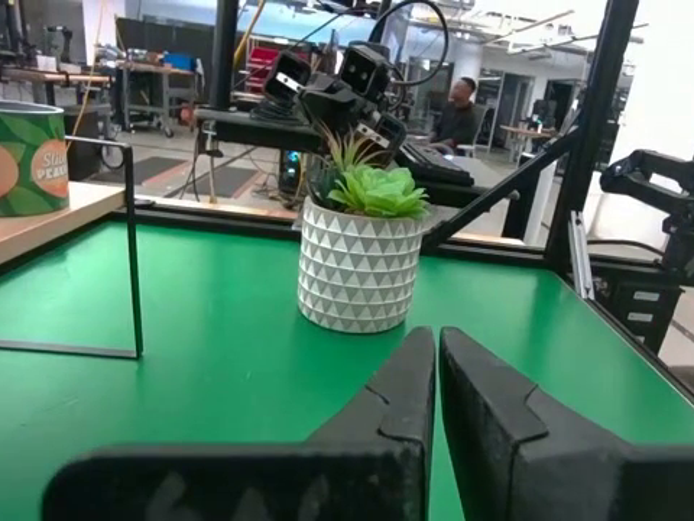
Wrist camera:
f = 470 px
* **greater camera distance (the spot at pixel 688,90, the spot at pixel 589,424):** the spot at pixel 688,90
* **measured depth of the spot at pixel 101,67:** 466.9 centimeters
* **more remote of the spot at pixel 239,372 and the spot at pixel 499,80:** the spot at pixel 499,80
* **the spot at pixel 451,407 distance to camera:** 8.8 centimeters
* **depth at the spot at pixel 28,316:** 47.3 centimeters
